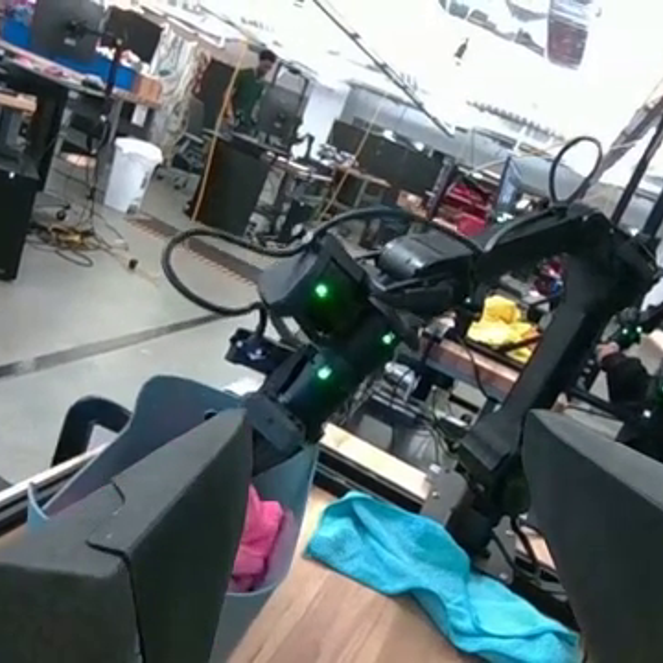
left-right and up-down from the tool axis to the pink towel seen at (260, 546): left by 8 centimetres, down by 27 centimetres
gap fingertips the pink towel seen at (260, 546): 41 centimetres
